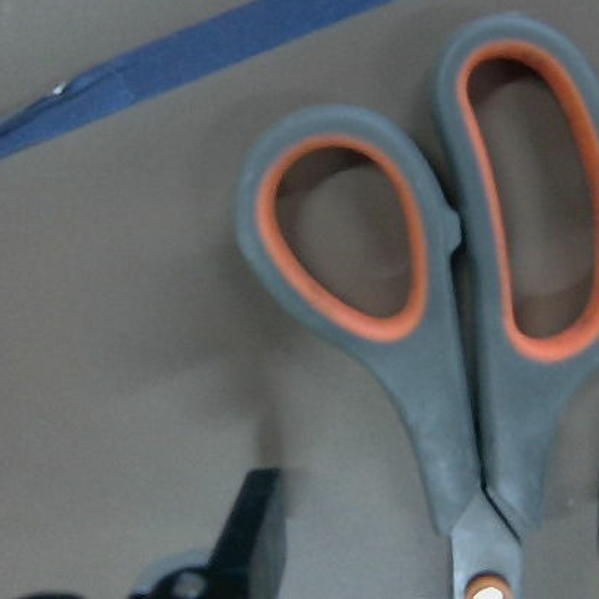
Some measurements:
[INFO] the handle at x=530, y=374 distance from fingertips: 1.7 in
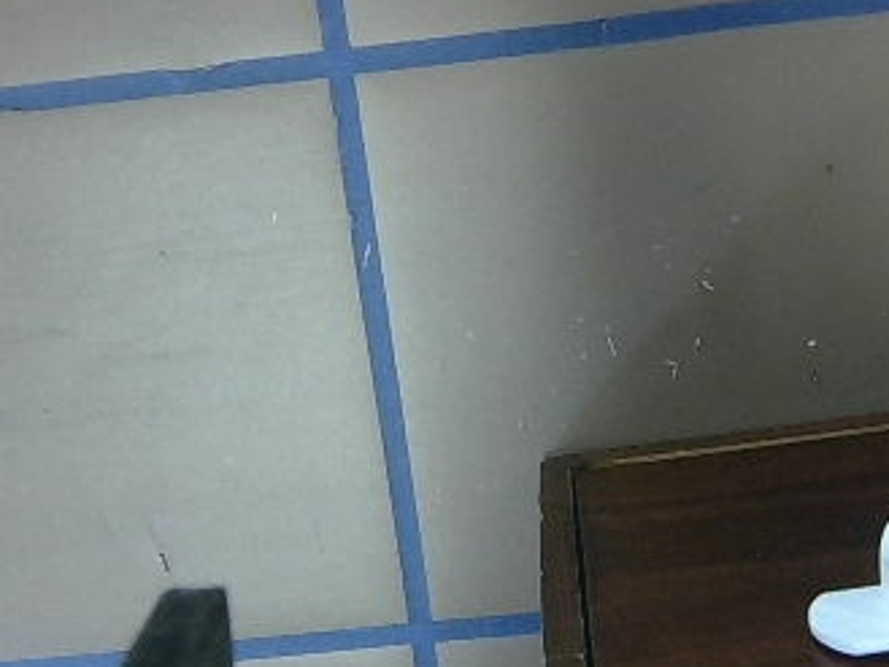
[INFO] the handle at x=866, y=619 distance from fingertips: 8.4 in
